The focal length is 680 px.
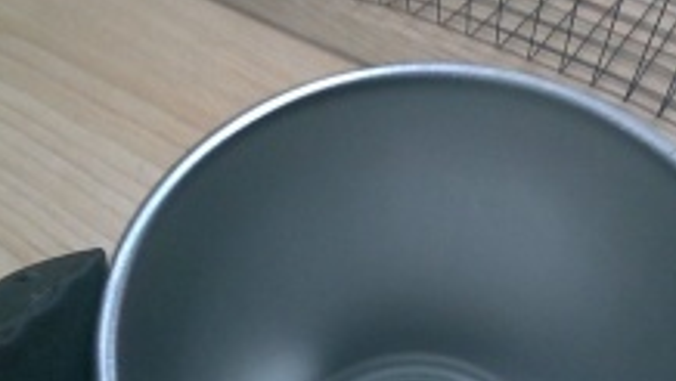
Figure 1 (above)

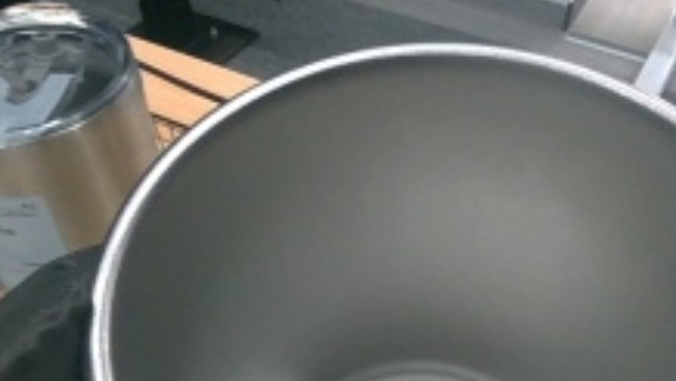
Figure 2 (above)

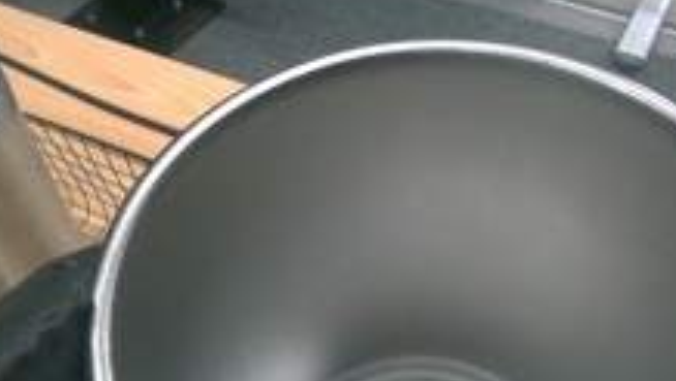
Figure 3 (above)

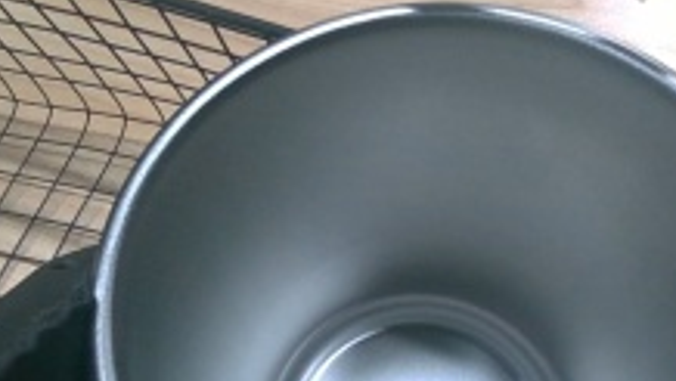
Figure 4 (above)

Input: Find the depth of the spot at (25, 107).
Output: Around 0.236 m
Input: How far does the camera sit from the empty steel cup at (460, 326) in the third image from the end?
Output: Around 0.119 m
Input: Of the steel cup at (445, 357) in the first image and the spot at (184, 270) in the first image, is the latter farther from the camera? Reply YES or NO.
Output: NO
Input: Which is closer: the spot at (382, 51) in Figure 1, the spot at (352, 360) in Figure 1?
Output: The spot at (352, 360) in Figure 1
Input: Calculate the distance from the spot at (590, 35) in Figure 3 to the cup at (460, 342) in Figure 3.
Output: Around 1.616 m
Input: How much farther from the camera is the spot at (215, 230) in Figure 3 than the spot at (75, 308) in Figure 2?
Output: 0.020 m
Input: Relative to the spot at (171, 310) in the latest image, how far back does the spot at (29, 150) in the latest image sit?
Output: Around 0.135 m
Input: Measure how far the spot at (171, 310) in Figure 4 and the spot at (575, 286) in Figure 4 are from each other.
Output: Around 0.061 m
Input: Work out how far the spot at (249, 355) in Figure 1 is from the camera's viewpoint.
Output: Around 0.105 m
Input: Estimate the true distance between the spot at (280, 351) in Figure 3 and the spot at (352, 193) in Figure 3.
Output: Around 0.028 m
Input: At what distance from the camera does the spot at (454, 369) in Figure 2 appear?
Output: Around 0.122 m
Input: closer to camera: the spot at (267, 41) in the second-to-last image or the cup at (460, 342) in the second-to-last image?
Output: The cup at (460, 342) in the second-to-last image
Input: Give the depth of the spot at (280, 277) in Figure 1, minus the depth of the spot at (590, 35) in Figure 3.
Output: -1.471 m
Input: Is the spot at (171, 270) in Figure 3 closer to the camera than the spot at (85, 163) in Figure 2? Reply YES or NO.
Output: YES
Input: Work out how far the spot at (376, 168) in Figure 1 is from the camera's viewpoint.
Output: Around 0.106 m
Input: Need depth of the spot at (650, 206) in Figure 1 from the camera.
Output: Around 0.093 m
